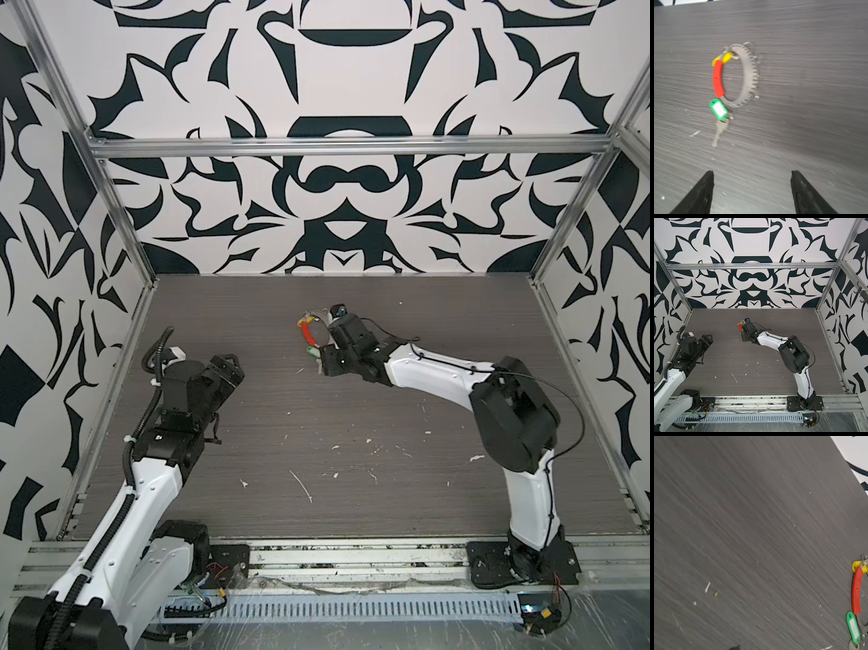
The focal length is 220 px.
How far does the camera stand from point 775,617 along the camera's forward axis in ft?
0.937

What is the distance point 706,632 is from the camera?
0.809 ft

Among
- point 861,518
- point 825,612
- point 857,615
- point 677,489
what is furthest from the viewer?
point 861,518

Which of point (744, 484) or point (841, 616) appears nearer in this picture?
point (744, 484)

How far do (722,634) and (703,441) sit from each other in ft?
0.695

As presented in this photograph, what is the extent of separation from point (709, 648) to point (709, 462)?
0.643 feet

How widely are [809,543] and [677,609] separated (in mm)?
193

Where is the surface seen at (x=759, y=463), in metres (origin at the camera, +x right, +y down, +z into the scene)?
(0.002, -0.109, 0.332)

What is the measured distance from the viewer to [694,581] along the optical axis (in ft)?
0.829

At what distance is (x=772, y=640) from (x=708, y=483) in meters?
0.192

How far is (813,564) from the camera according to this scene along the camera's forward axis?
13.34 inches

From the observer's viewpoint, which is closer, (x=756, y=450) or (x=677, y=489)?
(x=677, y=489)

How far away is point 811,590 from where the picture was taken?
0.324 meters

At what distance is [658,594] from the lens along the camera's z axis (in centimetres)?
23.7

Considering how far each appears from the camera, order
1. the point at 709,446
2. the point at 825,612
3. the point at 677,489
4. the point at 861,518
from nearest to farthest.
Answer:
the point at 677,489
the point at 709,446
the point at 825,612
the point at 861,518

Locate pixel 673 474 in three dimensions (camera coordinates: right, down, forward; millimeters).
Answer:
(-87, -69, 268)

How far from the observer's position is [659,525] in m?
0.251

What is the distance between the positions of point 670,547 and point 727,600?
0.075 metres

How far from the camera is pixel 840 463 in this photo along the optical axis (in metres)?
0.444

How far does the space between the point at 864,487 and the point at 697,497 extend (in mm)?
405

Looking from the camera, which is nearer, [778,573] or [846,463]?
[778,573]

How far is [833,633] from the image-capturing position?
12.85 inches

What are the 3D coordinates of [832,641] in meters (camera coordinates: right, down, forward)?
(0.110, 0.141, 0.321)
